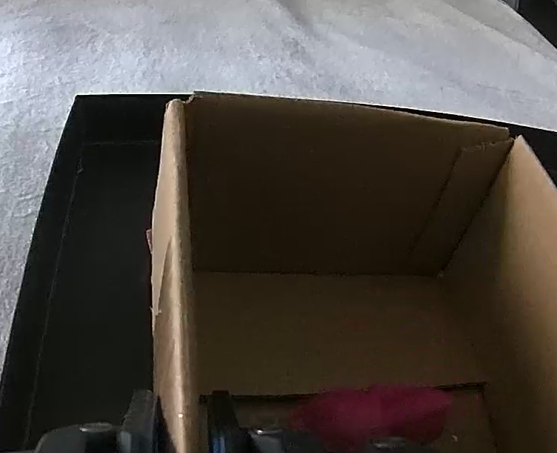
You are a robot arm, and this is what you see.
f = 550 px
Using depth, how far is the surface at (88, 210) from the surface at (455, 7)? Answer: 19.9 in
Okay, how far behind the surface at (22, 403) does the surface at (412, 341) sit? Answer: 1.9 in
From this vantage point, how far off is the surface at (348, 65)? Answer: 17.5 in
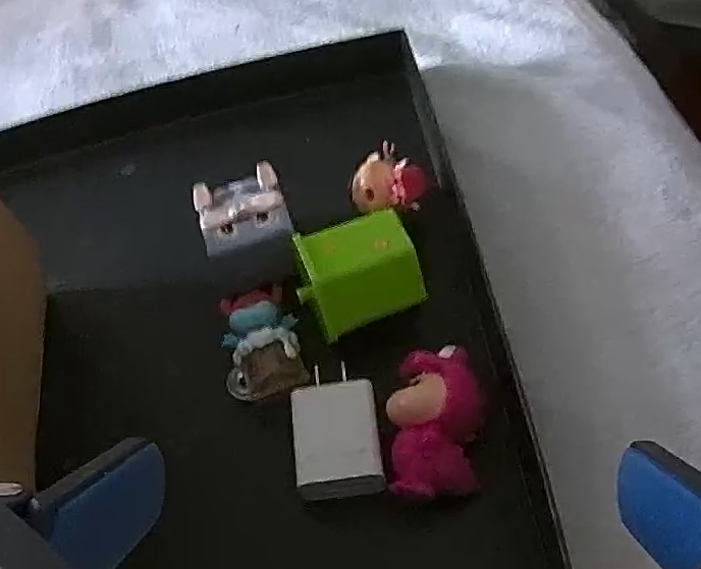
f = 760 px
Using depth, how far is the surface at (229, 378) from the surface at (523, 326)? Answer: 5.1 in
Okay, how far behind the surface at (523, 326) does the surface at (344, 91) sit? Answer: 4.5 in
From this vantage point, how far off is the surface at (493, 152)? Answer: 15.1 in
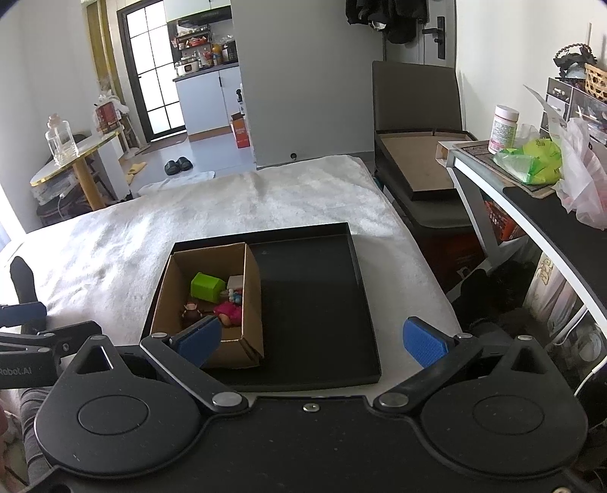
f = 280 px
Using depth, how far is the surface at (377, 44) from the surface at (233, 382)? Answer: 68.9 in
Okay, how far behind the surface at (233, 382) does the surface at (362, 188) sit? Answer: 13.8 in
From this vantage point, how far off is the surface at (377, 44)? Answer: 51.4 in
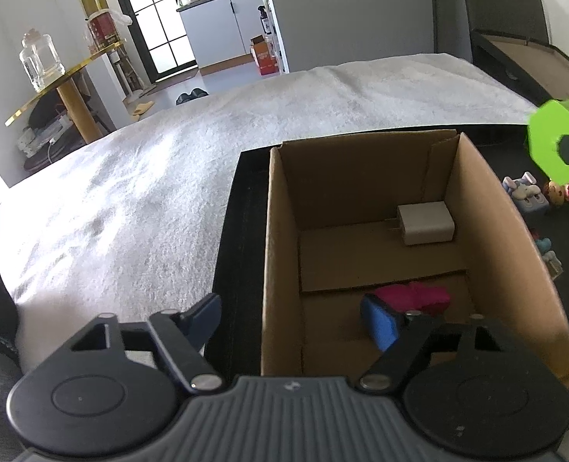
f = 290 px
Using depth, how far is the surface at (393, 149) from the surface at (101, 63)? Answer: 70.5 in
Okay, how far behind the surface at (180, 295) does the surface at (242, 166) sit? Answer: 2.5 in
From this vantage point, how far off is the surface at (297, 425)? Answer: 1.8 in
